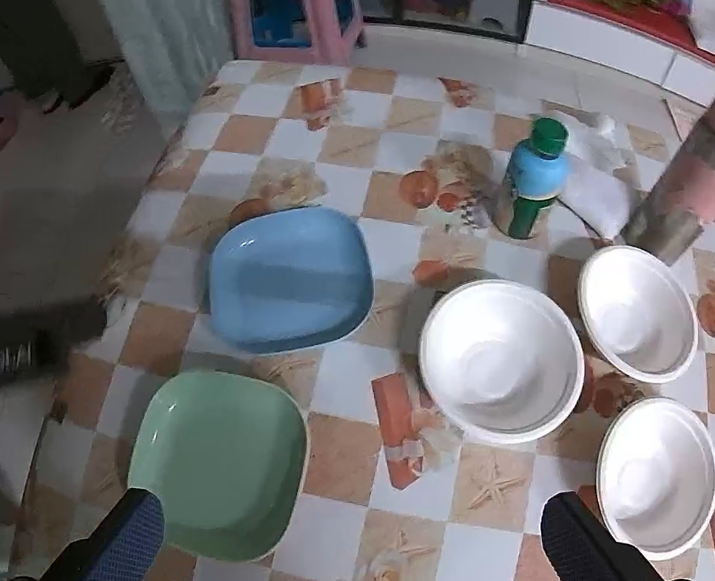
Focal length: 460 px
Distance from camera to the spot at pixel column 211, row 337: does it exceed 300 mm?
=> Yes
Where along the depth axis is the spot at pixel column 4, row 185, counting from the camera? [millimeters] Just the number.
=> 1327
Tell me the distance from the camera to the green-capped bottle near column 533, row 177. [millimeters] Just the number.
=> 355
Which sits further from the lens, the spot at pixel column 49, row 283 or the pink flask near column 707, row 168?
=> spot at pixel column 49, row 283
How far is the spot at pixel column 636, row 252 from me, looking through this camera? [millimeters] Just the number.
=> 372
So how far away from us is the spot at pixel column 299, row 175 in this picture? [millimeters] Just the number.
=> 476
